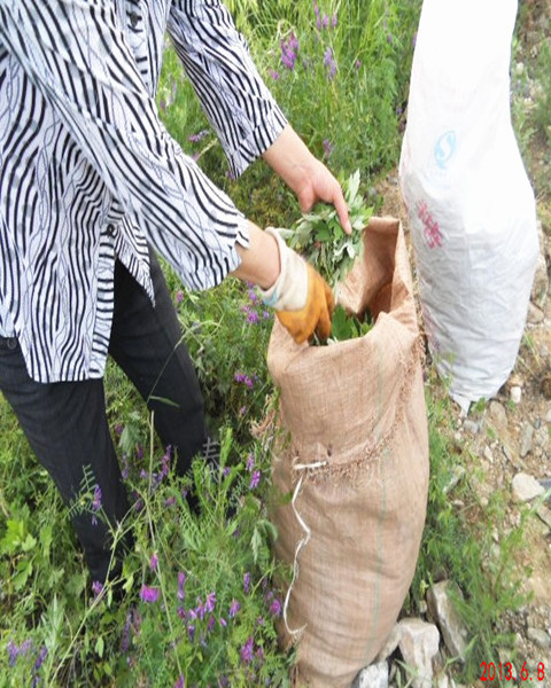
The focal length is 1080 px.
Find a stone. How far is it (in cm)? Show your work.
Pixel: (448, 618)
Endpoints: (435, 584), (462, 661)
Span in pixels = √((462 - 435)² + (661 - 584)²) = 82 px
Actual span ≈ 15.2 cm
Depth = focal length · actual span / span in pixels = 1080 · 15.2 / 82 = 200.2 cm
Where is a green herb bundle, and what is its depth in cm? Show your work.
Pixel: (334, 250)
Endpoints: (341, 181), (341, 339)
Span in pixels = 339 - 181 = 158 px
Actual span ≈ 28.1 cm
Depth = focal length · actual span / span in pixels = 1080 · 28.1 / 158 = 192.1 cm
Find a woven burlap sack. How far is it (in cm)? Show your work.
Pixel: (350, 469)
Endpoints: (330, 686), (374, 218)
Span in pixels = √((374 - 330)² + (686 - 218)²) = 470 px
Actual span ≈ 81.3 cm
Depth = focal length · actual span / span in pixels = 1080 · 81.3 / 470 = 186.8 cm
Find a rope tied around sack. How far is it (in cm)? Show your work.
Pixel: (300, 541)
Endpoints: (288, 633), (307, 463)
Span in pixels = √((307 - 288)² + (633 - 463)²) = 171 px
Actual span ≈ 29.2 cm
Depth = focal length · actual span / span in pixels = 1080 · 29.2 / 171 = 184.4 cm
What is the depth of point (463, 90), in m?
2.03
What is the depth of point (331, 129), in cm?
267.1
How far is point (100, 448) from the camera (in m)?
1.92
